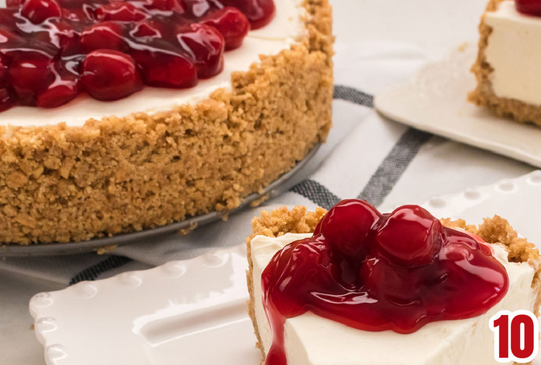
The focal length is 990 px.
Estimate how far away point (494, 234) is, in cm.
31.2
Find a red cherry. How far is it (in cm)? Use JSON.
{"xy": [410, 235], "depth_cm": 27.1}
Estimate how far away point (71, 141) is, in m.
0.345
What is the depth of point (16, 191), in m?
0.352
